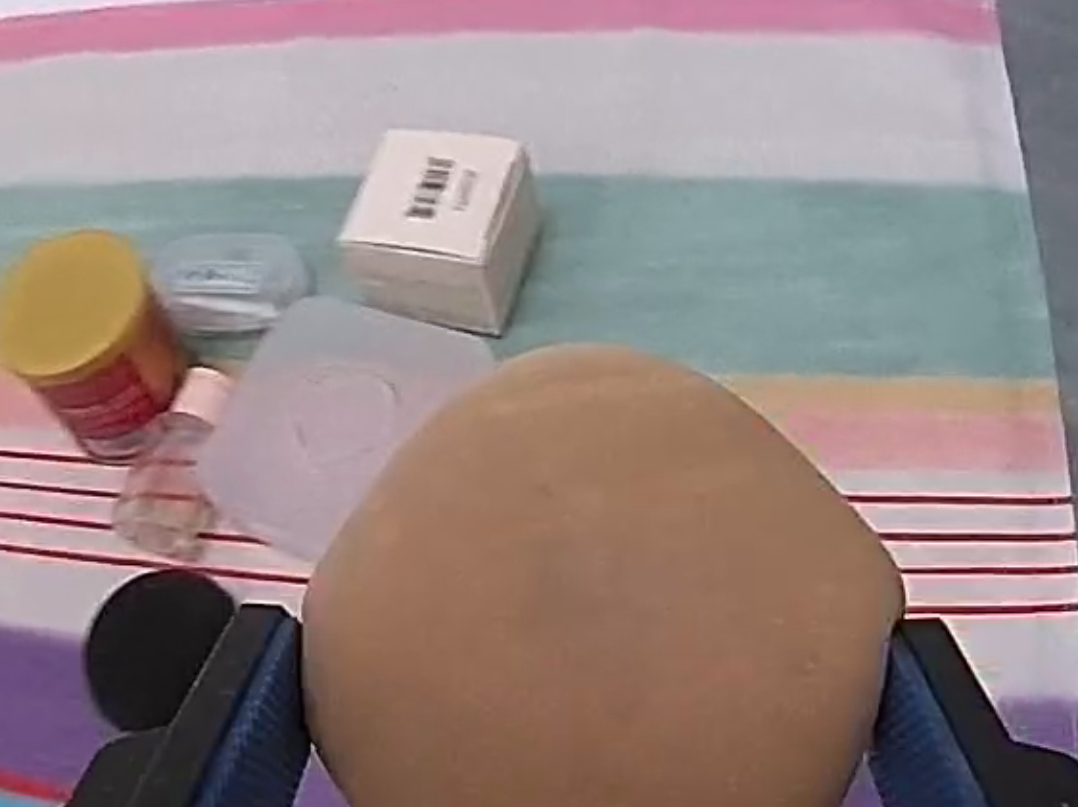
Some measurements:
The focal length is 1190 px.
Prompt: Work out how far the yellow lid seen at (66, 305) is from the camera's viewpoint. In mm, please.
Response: 349

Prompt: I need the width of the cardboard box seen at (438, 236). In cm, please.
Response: 6.1

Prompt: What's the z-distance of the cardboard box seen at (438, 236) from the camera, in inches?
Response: 14.6

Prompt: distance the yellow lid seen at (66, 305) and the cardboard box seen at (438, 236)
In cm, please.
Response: 12.1

